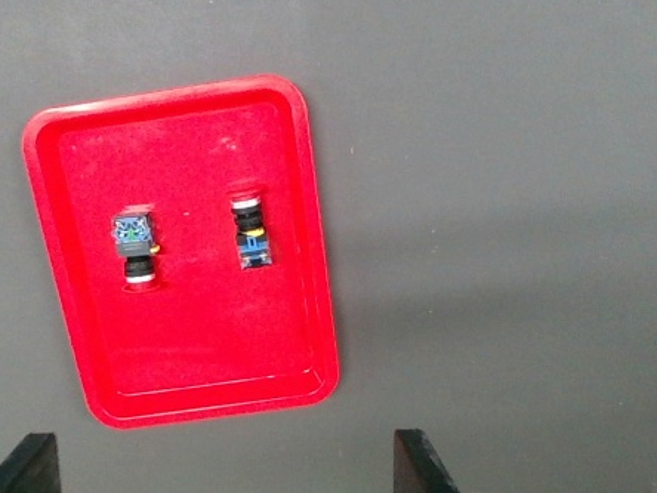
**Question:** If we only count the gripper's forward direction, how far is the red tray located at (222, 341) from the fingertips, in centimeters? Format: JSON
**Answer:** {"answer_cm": 43.9}

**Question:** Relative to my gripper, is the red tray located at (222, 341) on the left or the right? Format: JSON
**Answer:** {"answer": "left"}

